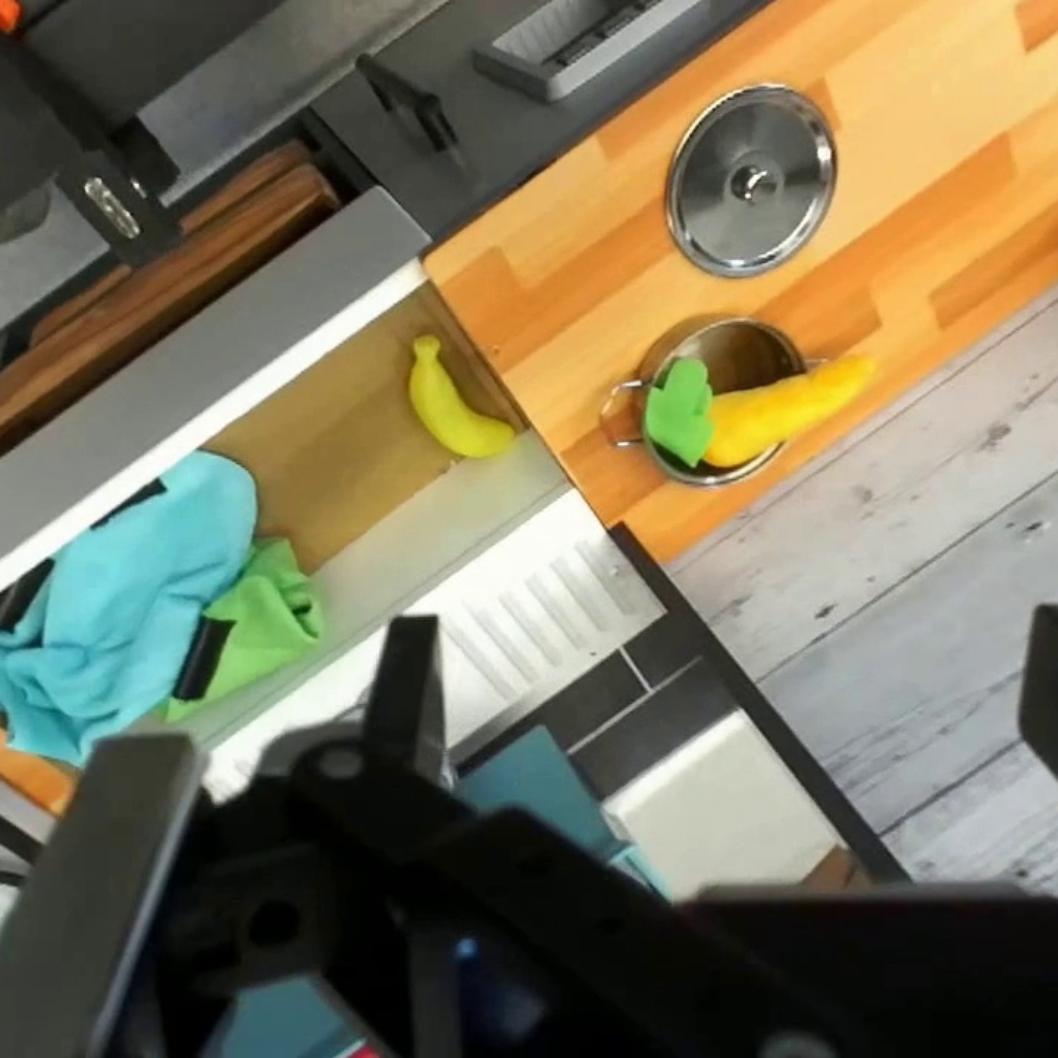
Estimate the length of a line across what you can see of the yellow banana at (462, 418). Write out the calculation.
Real size: about 8.2 cm
Opposite edges: (412, 360), (494, 456)
Apparent size = sqrt((494 - 412)^2 + (456 - 360)^2) = 126 px
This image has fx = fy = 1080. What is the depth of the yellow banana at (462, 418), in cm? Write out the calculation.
Distance from the camera = focal length * real size / apparent size = 1080 * 8.2 / 126 = 70.3 cm
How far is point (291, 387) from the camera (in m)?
0.655
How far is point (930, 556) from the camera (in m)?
0.579
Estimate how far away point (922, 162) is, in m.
0.605
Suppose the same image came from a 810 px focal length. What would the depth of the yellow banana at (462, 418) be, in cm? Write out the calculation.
Distance from the camera = focal length * real size / apparent size = 810 * 8.2 / 126 = 52.7 cm
